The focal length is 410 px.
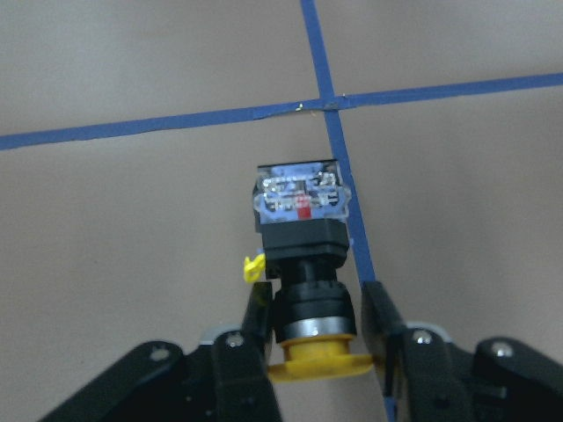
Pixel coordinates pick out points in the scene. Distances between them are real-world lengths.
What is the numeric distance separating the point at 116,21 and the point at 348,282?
229mm

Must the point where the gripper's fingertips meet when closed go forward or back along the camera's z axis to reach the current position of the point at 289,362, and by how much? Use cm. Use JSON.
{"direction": "back", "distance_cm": 2.6}

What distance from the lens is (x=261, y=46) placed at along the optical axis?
27.8 cm

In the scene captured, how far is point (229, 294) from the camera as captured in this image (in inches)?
8.90

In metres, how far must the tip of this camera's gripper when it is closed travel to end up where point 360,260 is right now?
0.084

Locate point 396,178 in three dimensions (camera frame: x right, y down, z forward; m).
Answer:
(0.067, -0.019, 0.255)

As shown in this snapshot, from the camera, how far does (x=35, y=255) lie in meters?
0.224

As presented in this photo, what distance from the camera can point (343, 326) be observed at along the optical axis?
13.6 cm

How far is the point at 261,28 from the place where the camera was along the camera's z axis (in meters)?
0.283

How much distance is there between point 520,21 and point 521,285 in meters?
0.197

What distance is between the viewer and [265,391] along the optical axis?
0.278 feet

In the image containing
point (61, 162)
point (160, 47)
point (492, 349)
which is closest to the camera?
point (492, 349)

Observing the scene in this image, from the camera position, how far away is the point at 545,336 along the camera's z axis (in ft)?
0.763

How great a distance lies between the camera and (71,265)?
224mm

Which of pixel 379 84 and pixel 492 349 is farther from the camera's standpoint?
pixel 379 84

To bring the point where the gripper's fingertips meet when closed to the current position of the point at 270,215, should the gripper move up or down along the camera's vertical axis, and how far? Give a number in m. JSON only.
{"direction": "up", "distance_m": 0.036}

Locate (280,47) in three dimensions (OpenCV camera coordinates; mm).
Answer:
(-6, -110, 279)

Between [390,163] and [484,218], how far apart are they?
6.6 cm

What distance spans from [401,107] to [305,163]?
5.54 inches

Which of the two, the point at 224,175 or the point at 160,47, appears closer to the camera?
the point at 224,175

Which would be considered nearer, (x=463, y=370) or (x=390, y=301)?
(x=463, y=370)

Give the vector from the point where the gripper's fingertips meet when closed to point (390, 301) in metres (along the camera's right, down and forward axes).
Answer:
(0.023, -0.007, -0.020)

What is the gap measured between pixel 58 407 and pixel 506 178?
26.3cm

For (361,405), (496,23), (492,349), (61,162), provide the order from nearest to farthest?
(492,349)
(361,405)
(61,162)
(496,23)

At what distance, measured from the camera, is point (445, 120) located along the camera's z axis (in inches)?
10.67

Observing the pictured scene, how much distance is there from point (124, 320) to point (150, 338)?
0.017 meters

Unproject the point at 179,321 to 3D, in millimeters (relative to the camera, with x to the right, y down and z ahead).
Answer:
(-58, 60, 220)
